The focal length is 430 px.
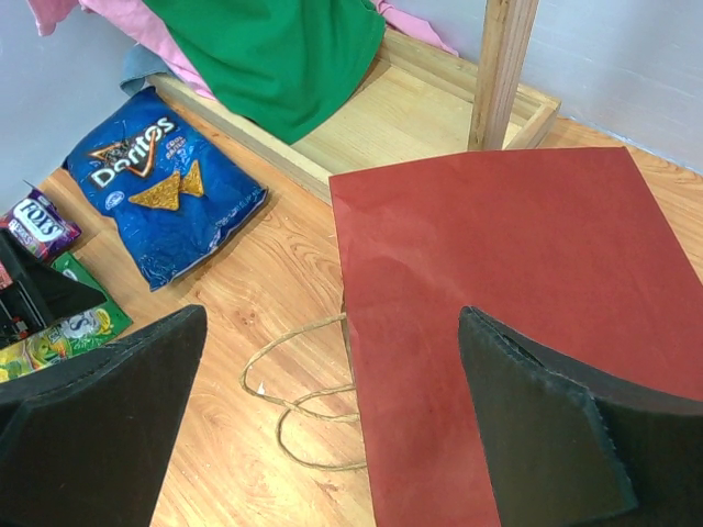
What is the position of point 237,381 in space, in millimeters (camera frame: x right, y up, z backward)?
(-118, -129, -455)

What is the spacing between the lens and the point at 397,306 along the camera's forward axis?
309mm

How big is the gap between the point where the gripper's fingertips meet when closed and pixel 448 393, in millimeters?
169

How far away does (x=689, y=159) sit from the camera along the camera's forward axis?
18.25 inches

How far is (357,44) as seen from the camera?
21.90 inches

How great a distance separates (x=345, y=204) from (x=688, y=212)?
0.379 meters

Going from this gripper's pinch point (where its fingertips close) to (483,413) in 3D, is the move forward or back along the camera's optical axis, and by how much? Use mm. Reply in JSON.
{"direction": "back", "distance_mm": 26}

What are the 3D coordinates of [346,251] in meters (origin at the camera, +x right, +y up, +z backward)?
(-0.001, 0.007, -0.330)

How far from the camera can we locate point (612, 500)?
0.066m

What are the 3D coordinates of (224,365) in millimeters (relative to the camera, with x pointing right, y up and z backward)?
(-135, -114, -465)

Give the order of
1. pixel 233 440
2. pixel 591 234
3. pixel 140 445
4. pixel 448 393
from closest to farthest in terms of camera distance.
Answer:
pixel 140 445
pixel 448 393
pixel 591 234
pixel 233 440

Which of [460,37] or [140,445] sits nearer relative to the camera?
[140,445]

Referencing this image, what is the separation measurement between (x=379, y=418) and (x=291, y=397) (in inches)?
7.10

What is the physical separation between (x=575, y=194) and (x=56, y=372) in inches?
14.62

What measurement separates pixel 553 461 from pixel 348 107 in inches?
22.00

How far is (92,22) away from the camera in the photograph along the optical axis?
608 millimetres

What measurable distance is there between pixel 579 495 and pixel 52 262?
639 mm

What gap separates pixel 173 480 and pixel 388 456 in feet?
0.878

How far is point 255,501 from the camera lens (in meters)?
0.404

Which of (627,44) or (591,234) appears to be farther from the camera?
(627,44)

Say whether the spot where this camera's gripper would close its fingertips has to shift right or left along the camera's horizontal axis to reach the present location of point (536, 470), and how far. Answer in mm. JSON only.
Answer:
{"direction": "right", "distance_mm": 46}

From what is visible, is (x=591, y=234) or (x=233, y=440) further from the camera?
(x=233, y=440)

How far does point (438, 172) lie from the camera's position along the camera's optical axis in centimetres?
35.7

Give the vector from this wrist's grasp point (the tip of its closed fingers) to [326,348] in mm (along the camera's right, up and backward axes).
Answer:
(-16, -74, -305)

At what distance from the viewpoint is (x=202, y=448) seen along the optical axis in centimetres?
43.1

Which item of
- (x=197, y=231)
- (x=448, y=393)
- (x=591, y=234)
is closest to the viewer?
(x=448, y=393)

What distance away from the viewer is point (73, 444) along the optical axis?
7.9 cm
